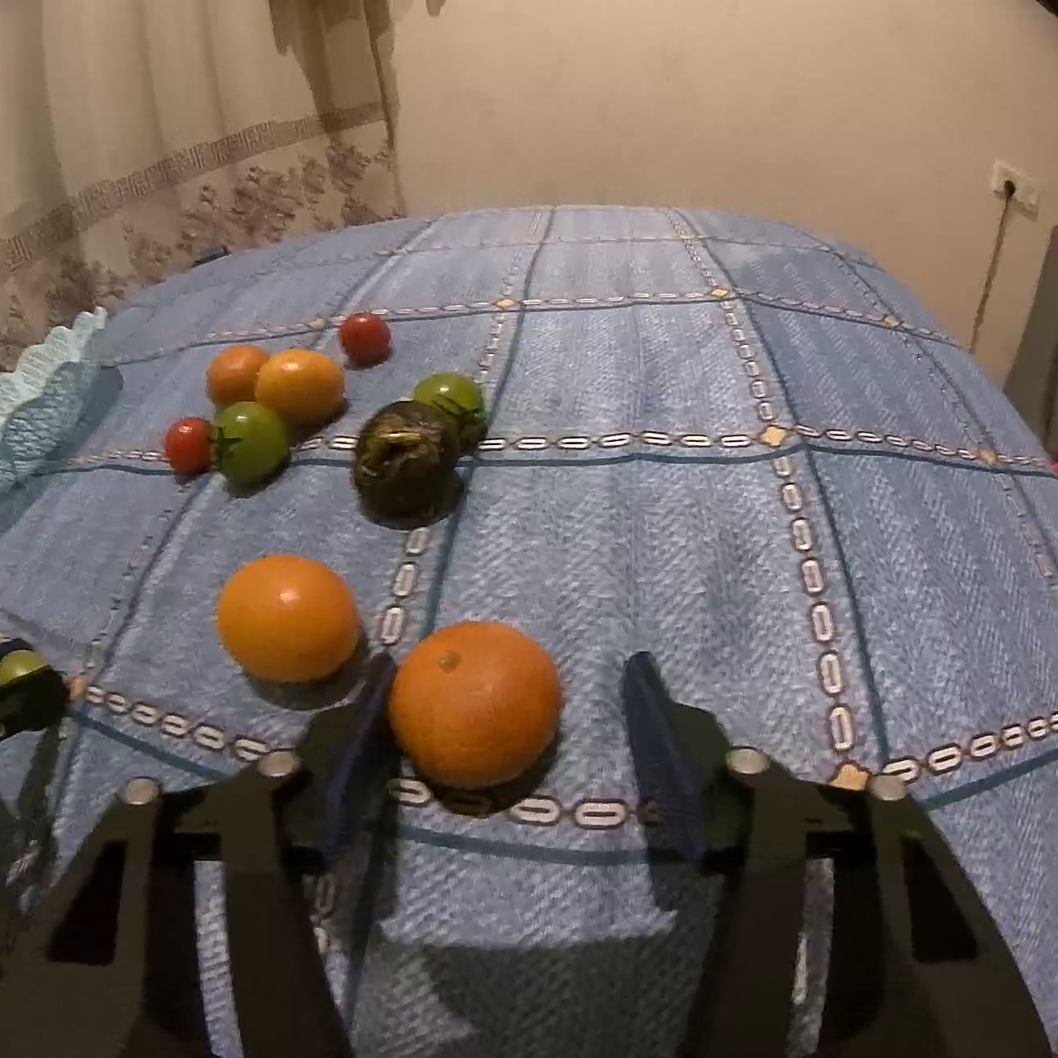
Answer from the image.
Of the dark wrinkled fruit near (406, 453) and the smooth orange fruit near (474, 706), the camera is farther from the dark wrinkled fruit.
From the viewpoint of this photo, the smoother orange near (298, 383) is eight inches away.
